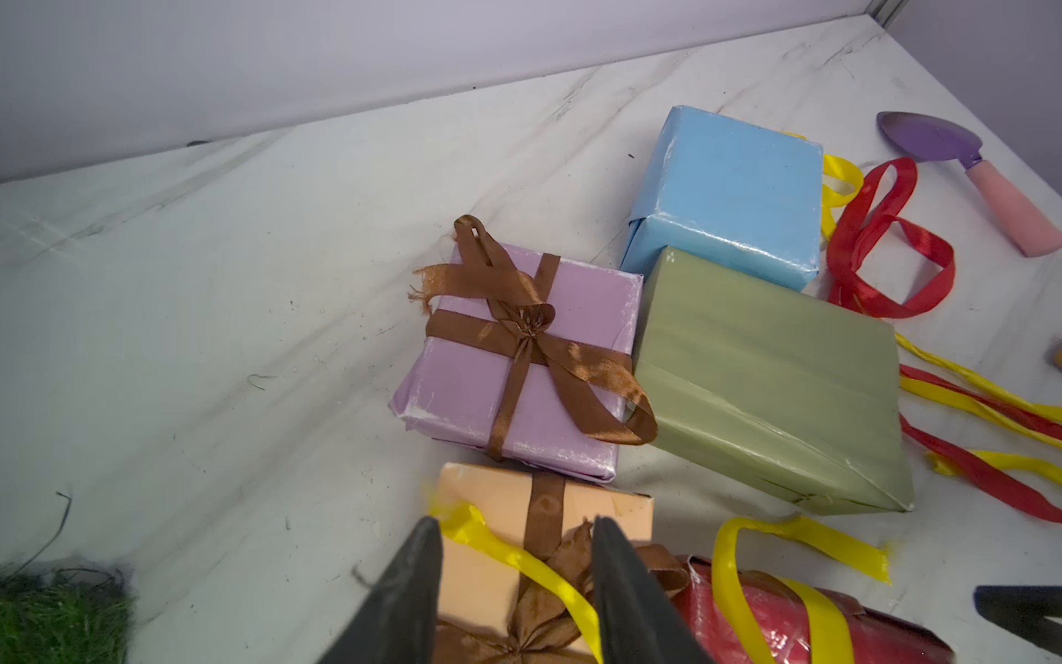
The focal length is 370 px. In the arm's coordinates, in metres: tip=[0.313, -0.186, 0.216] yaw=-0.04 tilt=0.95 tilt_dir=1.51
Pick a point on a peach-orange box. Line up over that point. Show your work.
Peach-orange box: at (489, 574)
Going straight down, the gripper lands at: (515, 537)
Offset right in the picture ≈ -0.014 m
Offset up in the picture ≈ -0.017 m
Picture right, in the arm's axes = (cos(yaw), sin(yaw)) = (cos(-0.04), sin(-0.04)) = (0.999, -0.040)
Picture up, in the arm's axes = (-sin(yaw), cos(yaw)) = (0.040, 0.999)
Move = offset right · picture right + offset up · picture up = -0.014 · (0.999, -0.040) + (-0.017) · (0.040, 0.999) = (-0.015, -0.016) m
New position = tip + move = (0.313, -0.186) + (-0.015, -0.016) = (0.298, -0.202) m
Length of the move = √((-0.015)² + (-0.016)²) = 0.022 m
Lined up already (within 0.02 m)? 0.022 ≥ 0.02, so no
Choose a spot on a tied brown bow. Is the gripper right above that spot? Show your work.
Tied brown bow: at (524, 328)
Going straight down, the gripper lands at: (515, 537)
Offset right in the picture ≈ 0.005 m
Offset up in the picture ≈ 0.111 m
Picture right, in the arm's axes = (cos(yaw), sin(yaw)) = (cos(-0.04), sin(-0.04)) = (0.999, -0.040)
Picture up, in the arm's axes = (-sin(yaw), cos(yaw)) = (0.040, 0.999)
Move = offset right · picture right + offset up · picture up = 0.005 · (0.999, -0.040) + 0.111 · (0.040, 0.999) = (0.009, 0.111) m
New position = tip + move = (0.313, -0.186) + (0.009, 0.111) = (0.322, -0.075) m
Length of the move = √(0.009² + 0.111²) = 0.111 m
Lined up (within 0.02 m)? 0.111 ≥ 0.02, so no
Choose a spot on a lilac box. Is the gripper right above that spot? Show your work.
Lilac box: at (472, 379)
Going straight down, the gripper lands at: (515, 537)
Offset right in the picture ≈ -0.028 m
Offset up in the picture ≈ 0.082 m
Picture right, in the arm's axes = (cos(yaw), sin(yaw)) = (cos(-0.04), sin(-0.04)) = (0.999, -0.040)
Picture up, in the arm's axes = (-sin(yaw), cos(yaw)) = (0.040, 0.999)
Move = offset right · picture right + offset up · picture up = -0.028 · (0.999, -0.040) + 0.082 · (0.040, 0.999) = (-0.025, 0.083) m
New position = tip + move = (0.313, -0.186) + (-0.025, 0.083) = (0.288, -0.103) m
Length of the move = √((-0.025)² + 0.083²) = 0.087 m
Lined up (within 0.02 m)? 0.087 ≥ 0.02, so no
